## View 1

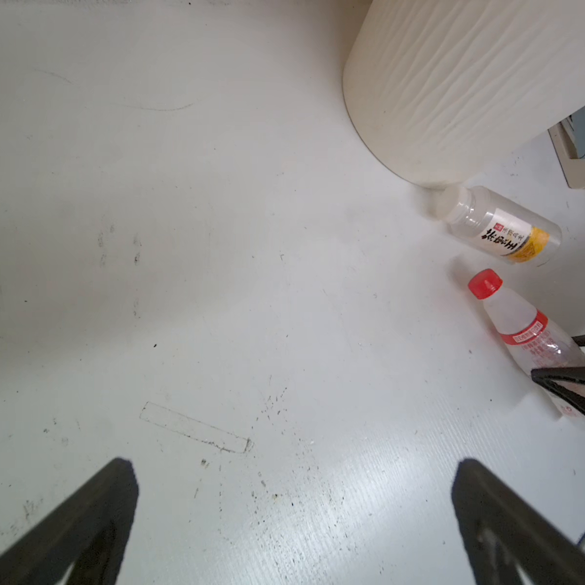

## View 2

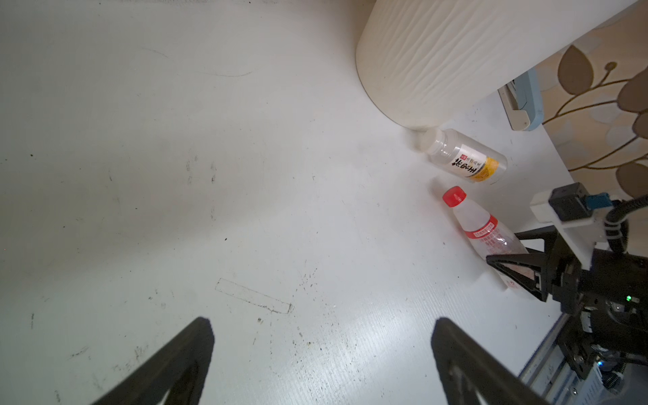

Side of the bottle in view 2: right.
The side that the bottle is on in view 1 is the right.
